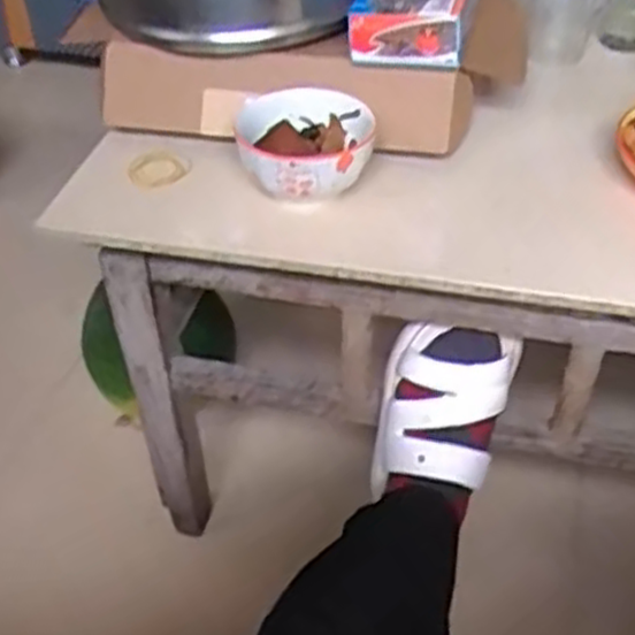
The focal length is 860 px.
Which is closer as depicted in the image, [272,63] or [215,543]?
[272,63]

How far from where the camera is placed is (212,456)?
126.6cm

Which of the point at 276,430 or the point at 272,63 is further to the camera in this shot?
the point at 276,430

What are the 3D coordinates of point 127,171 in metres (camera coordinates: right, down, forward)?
(-0.200, -0.153, 0.903)

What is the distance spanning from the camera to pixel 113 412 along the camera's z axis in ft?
4.366

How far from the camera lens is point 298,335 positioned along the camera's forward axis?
148.8 cm

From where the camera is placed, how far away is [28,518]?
4.450 feet

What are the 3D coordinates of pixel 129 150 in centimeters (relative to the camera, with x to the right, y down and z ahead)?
(-20.1, -17.9, 91.8)

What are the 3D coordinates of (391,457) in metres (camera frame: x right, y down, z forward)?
(0.073, 0.137, 0.854)

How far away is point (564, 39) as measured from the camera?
108.4 cm

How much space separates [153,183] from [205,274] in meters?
0.130

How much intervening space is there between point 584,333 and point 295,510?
64.9 centimetres

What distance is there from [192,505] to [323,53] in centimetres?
59.0

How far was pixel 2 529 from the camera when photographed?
133.5 cm

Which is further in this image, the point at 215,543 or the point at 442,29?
the point at 215,543

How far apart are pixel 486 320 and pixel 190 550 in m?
0.680

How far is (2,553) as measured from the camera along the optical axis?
129.2 cm

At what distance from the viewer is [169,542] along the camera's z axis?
1.267 meters

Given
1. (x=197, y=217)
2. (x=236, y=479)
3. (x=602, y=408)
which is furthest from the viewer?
(x=236, y=479)

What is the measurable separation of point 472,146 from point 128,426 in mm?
704

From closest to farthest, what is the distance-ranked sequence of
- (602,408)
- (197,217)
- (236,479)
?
(197,217) < (602,408) < (236,479)

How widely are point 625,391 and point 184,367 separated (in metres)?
0.580

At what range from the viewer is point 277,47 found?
0.889 metres
